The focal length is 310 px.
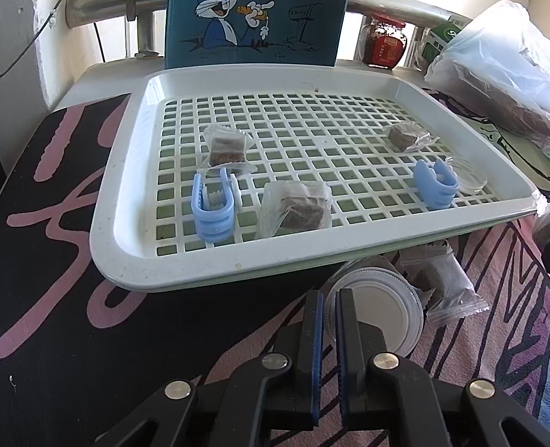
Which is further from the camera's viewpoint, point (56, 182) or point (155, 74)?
point (155, 74)

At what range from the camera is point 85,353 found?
123 millimetres

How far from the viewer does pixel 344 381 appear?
0.240 feet

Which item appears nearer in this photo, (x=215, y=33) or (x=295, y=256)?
(x=295, y=256)

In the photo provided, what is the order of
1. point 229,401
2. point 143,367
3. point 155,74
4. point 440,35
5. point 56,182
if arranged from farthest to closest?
1. point 440,35
2. point 155,74
3. point 56,182
4. point 143,367
5. point 229,401

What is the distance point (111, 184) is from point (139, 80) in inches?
10.67

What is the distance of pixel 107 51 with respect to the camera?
0.542 metres

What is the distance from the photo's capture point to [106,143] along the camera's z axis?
0.244 m

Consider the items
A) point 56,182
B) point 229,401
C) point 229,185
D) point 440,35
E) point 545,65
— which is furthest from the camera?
point 440,35

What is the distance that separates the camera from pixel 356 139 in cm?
26.0

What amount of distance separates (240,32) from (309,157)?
0.272 m

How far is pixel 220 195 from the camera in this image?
0.559ft

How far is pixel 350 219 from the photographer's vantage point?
18.6cm

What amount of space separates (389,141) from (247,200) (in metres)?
0.152

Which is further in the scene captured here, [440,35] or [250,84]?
[440,35]

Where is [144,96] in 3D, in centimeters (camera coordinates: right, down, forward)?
(-11.6, -10.7, 23.8)

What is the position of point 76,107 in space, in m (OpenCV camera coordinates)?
(-0.229, -0.125, 0.285)

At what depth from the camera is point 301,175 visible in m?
0.215

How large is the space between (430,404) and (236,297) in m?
0.113

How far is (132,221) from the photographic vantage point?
15.8cm

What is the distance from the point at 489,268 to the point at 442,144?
15.2cm

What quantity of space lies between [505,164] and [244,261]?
0.804 ft

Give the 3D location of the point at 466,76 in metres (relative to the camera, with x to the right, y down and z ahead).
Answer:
(0.286, -0.230, 0.379)
